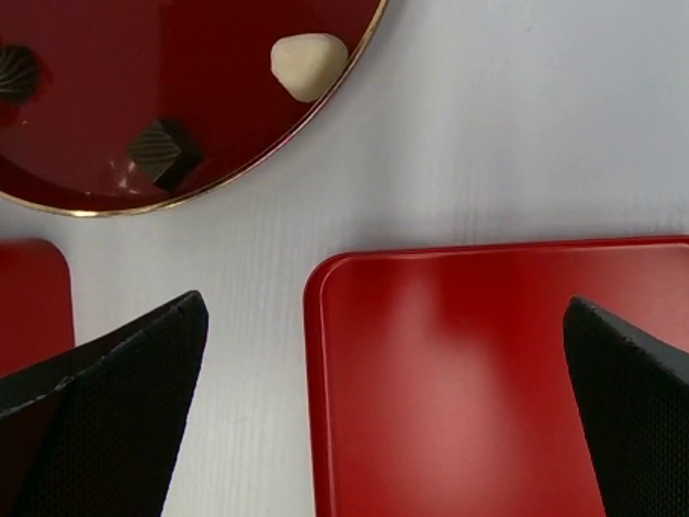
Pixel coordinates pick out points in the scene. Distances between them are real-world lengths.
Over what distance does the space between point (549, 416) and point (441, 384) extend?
1.90 inches

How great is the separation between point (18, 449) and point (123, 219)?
0.793 feet

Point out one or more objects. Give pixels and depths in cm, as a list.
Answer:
- lid [511, 407]: 25.7 cm

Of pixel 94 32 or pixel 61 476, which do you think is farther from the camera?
pixel 94 32

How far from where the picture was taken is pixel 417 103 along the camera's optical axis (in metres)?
0.264

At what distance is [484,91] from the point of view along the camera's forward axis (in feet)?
0.837

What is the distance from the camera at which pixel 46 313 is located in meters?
0.301

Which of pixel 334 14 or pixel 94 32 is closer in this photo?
pixel 334 14

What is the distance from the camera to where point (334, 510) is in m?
0.282

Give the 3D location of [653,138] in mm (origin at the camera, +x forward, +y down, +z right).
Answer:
(237, -50, 130)

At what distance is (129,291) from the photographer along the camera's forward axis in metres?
0.310

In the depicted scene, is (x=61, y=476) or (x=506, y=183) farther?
(x=506, y=183)

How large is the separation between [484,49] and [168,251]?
180 mm

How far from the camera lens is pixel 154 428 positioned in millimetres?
124

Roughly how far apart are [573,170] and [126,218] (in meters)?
0.218

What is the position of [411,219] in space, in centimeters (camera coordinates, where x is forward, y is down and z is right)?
(26.7, -1.8, 3.1)

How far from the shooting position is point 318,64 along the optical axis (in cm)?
25.8

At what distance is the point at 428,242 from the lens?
266 mm
